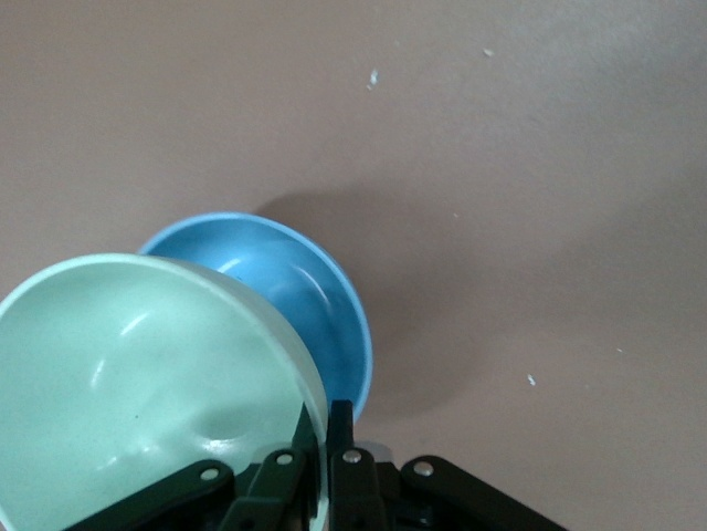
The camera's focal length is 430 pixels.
(1) What's the camera's distance to the spot at (x=423, y=475)? Report lengths in cm. Just the number.
Solution: 10.6
(2) In this picture, how far from the camera is the blue bowl at (x=298, y=299)? Report lengths in cm. Just the number.
Solution: 24.0
(3) Quick sanity check: the spot at (x=551, y=440) more than 10 cm out from the camera? Reply YES or NO.
Solution: YES.
(4) From this vantage point, how far off is the spot at (x=639, y=412)? Report lengths in cm. Just the number.
Solution: 22.9
(5) What distance is the spot at (x=422, y=315) from the camera at? Report lengths in cm. Just the number.
Solution: 24.2
(6) The spot at (x=634, y=505) — depth? Report lengths in cm. Just the number.
Solution: 23.5
(7) Tell me the distance from the camera to the spot at (x=607, y=233). Report lengths in cm. Just the number.
Solution: 21.7
